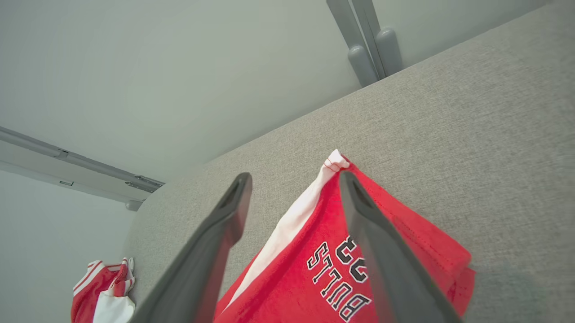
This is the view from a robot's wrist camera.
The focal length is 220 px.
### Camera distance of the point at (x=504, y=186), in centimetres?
The camera is 15.9 centimetres from the point at (x=504, y=186).

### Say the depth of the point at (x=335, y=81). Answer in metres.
Roughly 0.569 metres from the viewpoint.

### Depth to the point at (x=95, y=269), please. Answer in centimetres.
Its depth is about 38.1 centimetres.

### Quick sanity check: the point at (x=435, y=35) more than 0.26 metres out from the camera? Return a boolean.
True

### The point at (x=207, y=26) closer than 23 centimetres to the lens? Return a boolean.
False

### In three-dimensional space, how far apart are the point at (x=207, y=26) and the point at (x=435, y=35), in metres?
Close to 0.482 metres.

